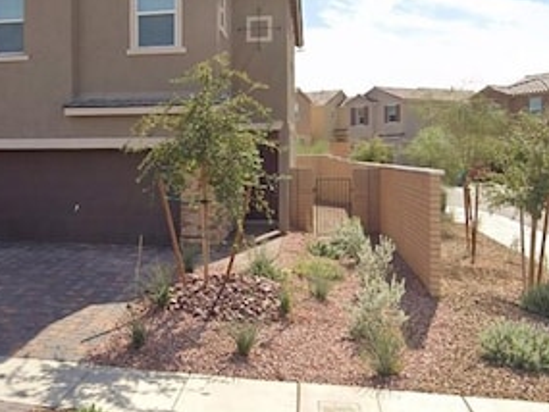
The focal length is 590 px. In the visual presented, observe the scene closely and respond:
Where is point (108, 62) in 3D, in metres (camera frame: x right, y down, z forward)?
(-3.56, -3.08, 12.18)

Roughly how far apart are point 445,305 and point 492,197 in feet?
7.41

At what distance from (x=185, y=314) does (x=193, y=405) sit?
249 cm

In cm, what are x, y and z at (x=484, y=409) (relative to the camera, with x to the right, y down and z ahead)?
(181, 177, 554)

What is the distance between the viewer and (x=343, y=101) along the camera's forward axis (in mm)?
62128

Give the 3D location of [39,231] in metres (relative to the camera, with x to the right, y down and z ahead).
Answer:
(-5.25, 0.58, 12.66)

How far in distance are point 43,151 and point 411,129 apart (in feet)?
135

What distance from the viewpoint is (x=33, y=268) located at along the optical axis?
33.5 ft

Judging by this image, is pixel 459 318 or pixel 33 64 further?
pixel 33 64

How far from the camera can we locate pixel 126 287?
30.1 ft

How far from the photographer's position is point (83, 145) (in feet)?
39.7

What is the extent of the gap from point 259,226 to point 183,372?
27.5 ft

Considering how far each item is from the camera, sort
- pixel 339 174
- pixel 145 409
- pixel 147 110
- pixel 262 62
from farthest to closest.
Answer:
pixel 339 174
pixel 262 62
pixel 147 110
pixel 145 409

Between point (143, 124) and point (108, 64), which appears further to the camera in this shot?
point (108, 64)

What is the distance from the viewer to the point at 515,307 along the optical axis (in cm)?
884

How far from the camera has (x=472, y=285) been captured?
394 inches

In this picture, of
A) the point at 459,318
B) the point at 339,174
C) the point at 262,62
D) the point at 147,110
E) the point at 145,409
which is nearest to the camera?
the point at 145,409

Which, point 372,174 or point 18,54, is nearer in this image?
point 18,54

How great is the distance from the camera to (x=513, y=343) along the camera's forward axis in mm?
6620

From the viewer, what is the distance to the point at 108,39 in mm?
12134

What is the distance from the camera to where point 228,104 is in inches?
314

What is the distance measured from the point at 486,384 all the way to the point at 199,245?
6933 millimetres

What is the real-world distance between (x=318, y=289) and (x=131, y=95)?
615 cm
